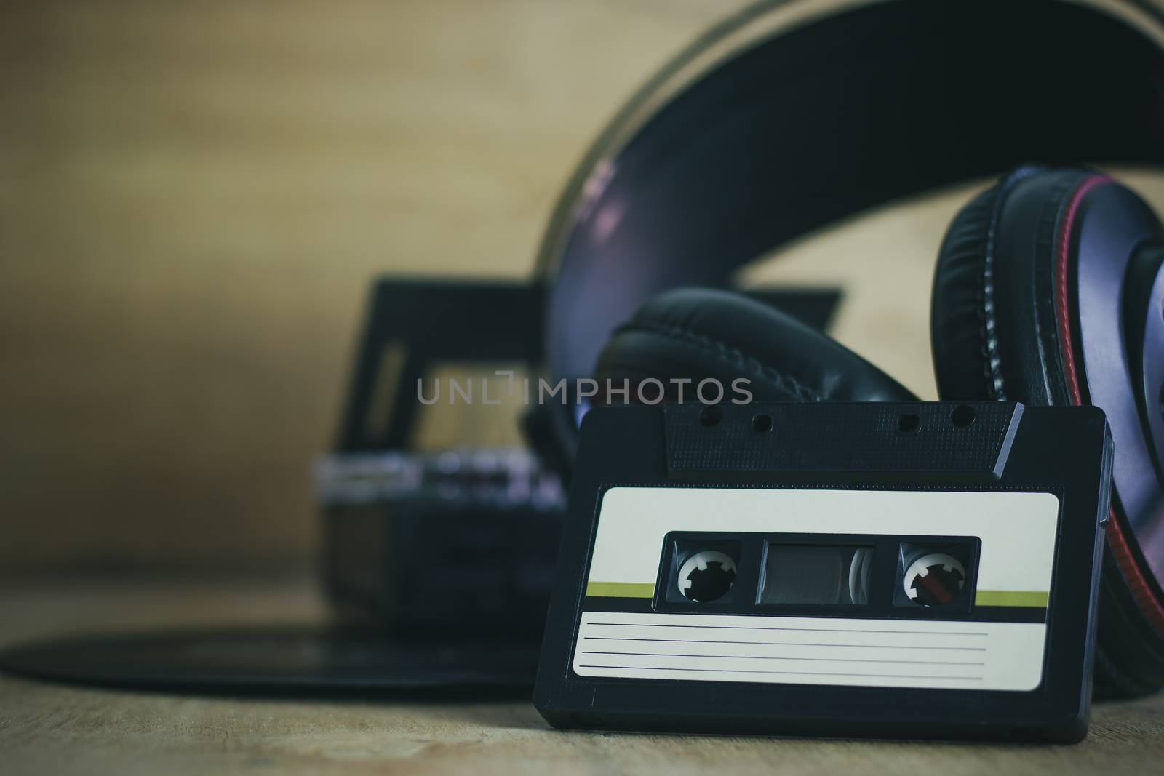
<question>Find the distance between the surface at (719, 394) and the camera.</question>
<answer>35.1 centimeters</answer>
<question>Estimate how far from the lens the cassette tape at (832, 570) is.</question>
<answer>32.7 centimeters</answer>
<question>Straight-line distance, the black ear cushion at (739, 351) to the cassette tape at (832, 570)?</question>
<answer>4.9 centimeters</answer>
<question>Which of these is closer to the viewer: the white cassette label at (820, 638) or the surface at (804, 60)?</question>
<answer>The white cassette label at (820, 638)</answer>
